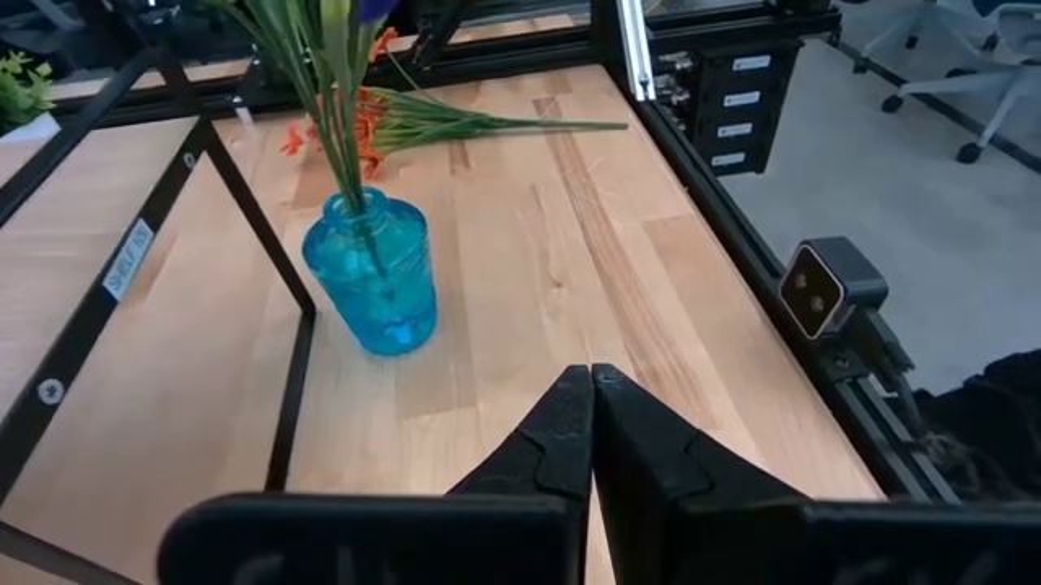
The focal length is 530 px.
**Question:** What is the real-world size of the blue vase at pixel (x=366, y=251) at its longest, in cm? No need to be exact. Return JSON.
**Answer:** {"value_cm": 10}

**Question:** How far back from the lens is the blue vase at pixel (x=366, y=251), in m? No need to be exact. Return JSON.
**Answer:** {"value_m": 0.28}

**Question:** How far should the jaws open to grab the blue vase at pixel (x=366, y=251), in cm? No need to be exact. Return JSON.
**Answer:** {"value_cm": 7}

